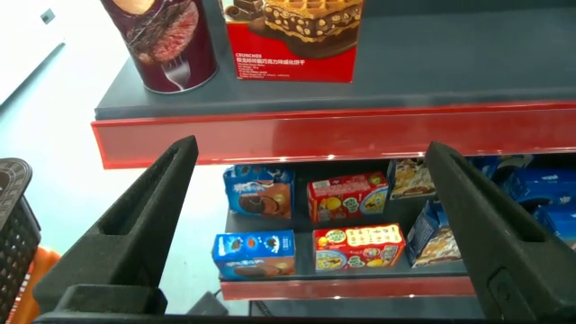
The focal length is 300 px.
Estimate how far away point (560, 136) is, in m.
0.22
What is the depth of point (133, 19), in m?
0.19
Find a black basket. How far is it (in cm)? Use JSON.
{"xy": [19, 223], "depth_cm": 25.7}
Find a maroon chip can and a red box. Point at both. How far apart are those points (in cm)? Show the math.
Maroon chip can: pixel (163, 26), depth ≈ 19.4 cm
Red box: pixel (351, 247), depth ≈ 46.2 cm
Gap across the image ≈ 28.6 cm
Depth gap = 46.2 - 19.4 = 26.8 cm
Straight-line distance = sqrt(gap across the image^2 + depth gap^2) = sqrt(28.6^2 + 26.8^2) = 39.2 cm
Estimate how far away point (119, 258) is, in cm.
7.1
